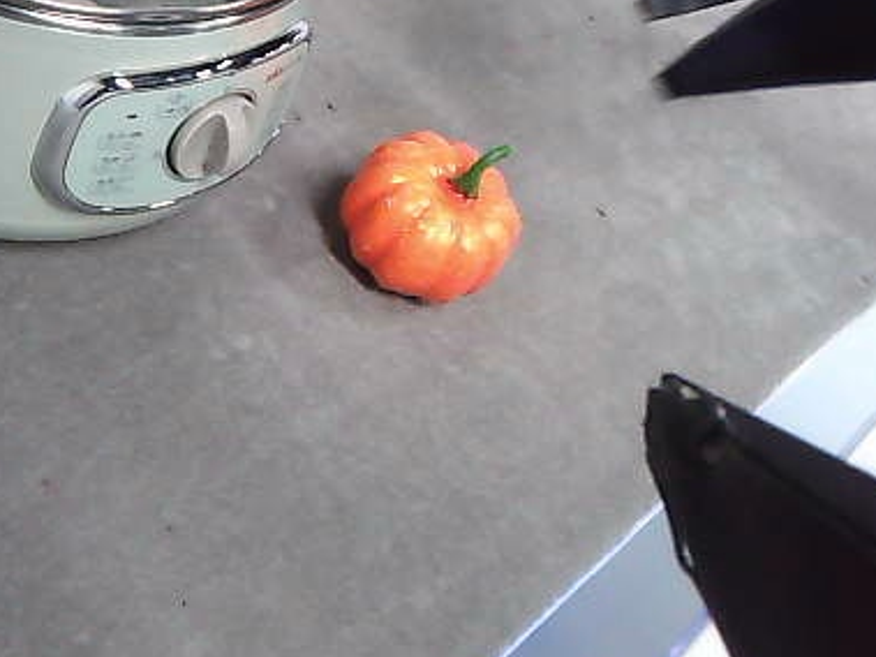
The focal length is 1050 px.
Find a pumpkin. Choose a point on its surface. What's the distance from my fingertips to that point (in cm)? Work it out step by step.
Where the fingertips would meet: at (298, 414), depth ≈ 13.3 cm
Pumpkin: at (433, 223), depth ≈ 47.3 cm
Ahead = object depth − fingertip depth = 47.3 − 13.3 = 34.0 cm
Right of the fingertips ≈ 6.1 cm
Down from the fingertips ≈ -1.7 cm
Distance = √(ahead² + right² + down²) = √(34.0² + 6.1² + (-1.7)²) = 34.6 cm
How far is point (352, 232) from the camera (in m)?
0.49
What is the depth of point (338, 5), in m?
0.63
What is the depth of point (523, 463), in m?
0.46
